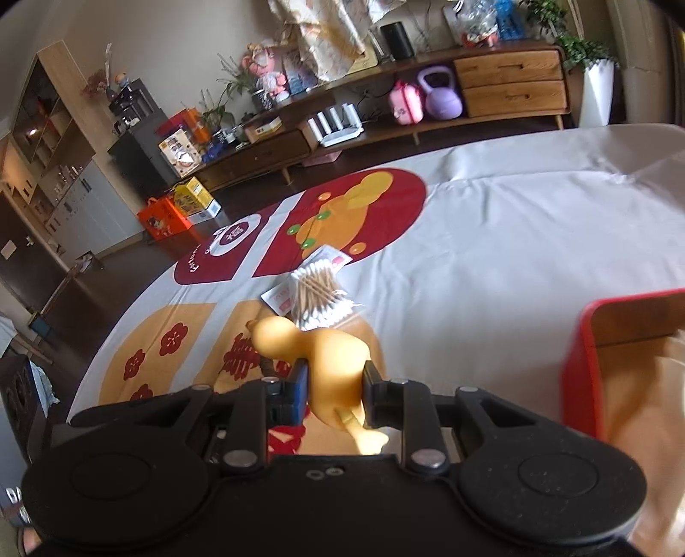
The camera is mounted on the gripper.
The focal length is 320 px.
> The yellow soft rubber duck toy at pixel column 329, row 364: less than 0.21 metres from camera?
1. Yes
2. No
1. Yes
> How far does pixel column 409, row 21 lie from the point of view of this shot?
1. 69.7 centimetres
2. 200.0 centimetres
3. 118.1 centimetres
3. 118.1 centimetres
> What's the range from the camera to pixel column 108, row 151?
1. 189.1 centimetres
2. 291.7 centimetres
1. 189.1 centimetres
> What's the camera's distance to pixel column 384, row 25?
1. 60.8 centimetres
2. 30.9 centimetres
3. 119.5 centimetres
3. 119.5 centimetres
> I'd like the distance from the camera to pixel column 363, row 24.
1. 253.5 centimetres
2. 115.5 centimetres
2. 115.5 centimetres
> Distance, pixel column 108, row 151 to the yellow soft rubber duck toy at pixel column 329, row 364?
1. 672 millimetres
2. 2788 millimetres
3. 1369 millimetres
2. 2788 millimetres
